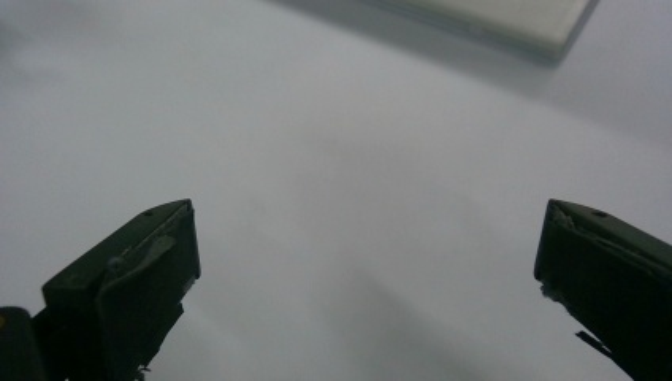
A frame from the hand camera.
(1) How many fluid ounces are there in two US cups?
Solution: There are 16 US fluid ounces in two US cups.
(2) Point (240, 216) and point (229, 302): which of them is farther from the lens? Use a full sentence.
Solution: Of point (240, 216) and point (229, 302), the more distant from the viewpoint is point (240, 216).
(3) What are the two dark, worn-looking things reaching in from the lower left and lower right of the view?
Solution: They are the two fingers of my gripper.
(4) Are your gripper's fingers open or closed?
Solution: They are open, with a wide gap between them.
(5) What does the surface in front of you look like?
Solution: It is a plain, smooth, whitish surface with some soft shadows on it.
